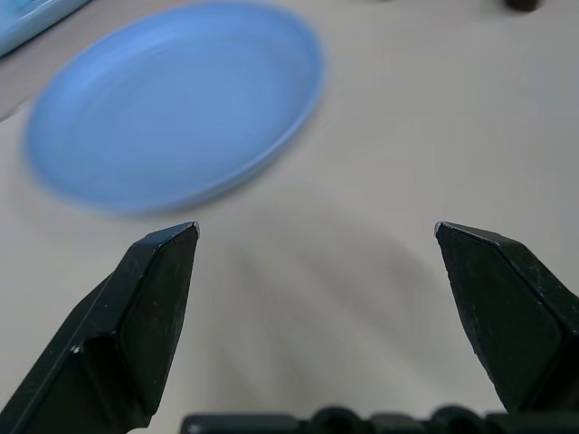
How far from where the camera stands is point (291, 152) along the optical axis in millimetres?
195

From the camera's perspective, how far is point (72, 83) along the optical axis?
0.249m

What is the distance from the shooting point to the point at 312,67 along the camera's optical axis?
0.216 metres

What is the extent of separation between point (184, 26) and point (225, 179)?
16.7 cm

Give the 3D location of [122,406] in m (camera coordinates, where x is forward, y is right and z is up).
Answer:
(0.065, -0.030, -0.034)

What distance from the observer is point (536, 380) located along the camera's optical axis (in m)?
0.065

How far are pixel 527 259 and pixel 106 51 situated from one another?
0.294 m

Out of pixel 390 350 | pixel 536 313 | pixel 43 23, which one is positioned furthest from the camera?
pixel 43 23

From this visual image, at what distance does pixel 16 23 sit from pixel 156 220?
0.868 feet

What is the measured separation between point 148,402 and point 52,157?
0.196m

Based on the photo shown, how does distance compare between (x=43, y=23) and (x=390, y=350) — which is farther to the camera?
(x=43, y=23)

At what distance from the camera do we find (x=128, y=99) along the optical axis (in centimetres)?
25.2

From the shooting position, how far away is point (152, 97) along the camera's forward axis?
24.9 cm

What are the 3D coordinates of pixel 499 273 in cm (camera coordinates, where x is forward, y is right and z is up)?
(7.5, 4.5, -1.1)

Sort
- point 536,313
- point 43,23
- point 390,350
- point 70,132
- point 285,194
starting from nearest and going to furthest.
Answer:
point 536,313, point 390,350, point 285,194, point 70,132, point 43,23

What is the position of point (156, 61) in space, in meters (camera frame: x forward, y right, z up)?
(0.269, -0.100, 0.121)

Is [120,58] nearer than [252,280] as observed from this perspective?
No

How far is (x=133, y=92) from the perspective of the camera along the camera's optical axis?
25.5 centimetres

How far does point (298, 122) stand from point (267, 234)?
65mm

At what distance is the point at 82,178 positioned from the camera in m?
0.202

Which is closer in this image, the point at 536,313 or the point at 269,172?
the point at 536,313

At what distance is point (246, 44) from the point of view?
253 millimetres

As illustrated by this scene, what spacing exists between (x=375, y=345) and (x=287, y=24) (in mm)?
214
